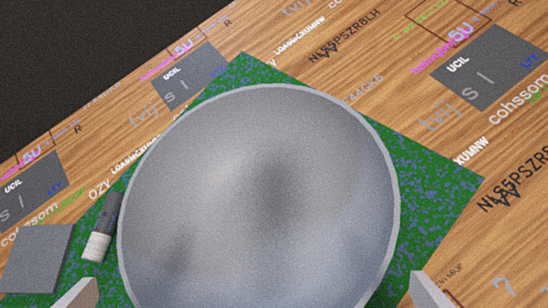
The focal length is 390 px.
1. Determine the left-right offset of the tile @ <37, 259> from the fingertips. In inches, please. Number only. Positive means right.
-6.7
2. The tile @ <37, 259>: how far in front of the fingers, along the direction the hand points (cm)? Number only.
15.4
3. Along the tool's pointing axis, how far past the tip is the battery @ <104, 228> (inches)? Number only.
5.9
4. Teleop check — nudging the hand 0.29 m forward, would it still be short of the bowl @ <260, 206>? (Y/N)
N
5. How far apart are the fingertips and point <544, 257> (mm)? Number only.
182
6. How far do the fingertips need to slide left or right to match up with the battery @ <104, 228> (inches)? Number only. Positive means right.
-4.5
